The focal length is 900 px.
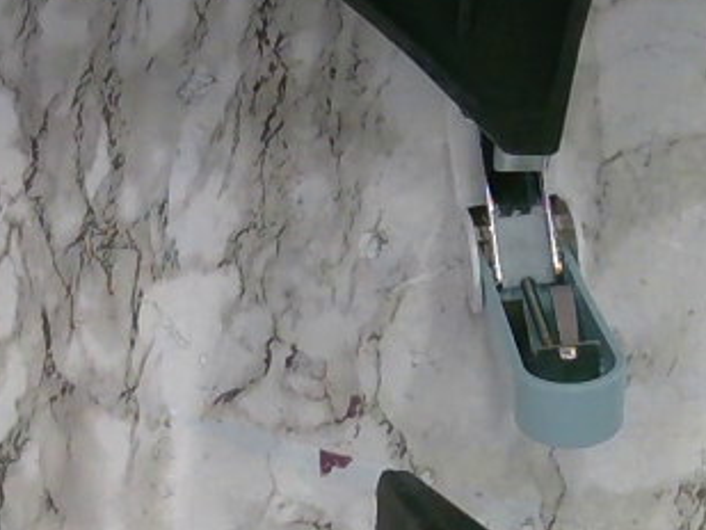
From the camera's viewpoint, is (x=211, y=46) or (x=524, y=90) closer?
(x=524, y=90)

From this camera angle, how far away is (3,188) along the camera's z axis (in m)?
0.265

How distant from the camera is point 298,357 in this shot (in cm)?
25.6

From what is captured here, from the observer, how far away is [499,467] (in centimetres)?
25.1

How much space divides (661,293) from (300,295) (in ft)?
0.317

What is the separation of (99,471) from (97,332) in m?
0.042

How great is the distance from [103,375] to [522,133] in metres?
0.134

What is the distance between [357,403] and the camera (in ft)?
0.833

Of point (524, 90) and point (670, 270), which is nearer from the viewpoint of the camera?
point (524, 90)

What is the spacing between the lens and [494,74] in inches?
8.03

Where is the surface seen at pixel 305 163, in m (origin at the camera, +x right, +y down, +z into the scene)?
(-0.014, -0.028, 0.261)

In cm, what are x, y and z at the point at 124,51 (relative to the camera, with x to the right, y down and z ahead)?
(-6.8, -6.3, 26.7)

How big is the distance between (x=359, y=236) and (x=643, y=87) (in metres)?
0.084

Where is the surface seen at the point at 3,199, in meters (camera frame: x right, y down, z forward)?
(-0.106, -0.020, 0.264)

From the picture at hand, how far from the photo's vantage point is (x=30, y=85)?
0.267 m

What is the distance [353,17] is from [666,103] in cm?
8.7

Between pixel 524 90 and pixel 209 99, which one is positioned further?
pixel 209 99

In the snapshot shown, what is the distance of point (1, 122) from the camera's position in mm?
267

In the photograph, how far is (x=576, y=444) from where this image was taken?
188 mm

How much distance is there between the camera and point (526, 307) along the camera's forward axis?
216mm

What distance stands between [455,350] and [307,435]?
0.048 meters
